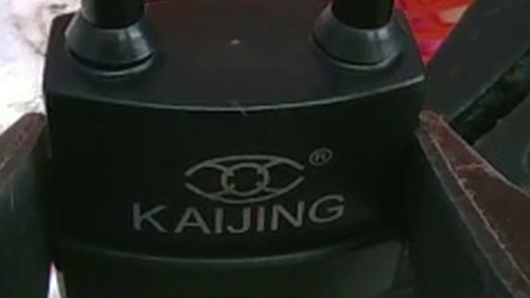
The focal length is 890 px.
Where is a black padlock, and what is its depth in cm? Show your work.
Pixel: (231, 132)
Edges: (50, 41), (413, 41)
Apparent size = 413 - 50 = 363 px
Actual size: about 5.3 cm
Distance = focal length * actual size / apparent size = 890 * 5.3 / 363 = 13.0 cm
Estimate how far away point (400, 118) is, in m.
0.127
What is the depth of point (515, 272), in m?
0.082
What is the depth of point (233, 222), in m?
0.127
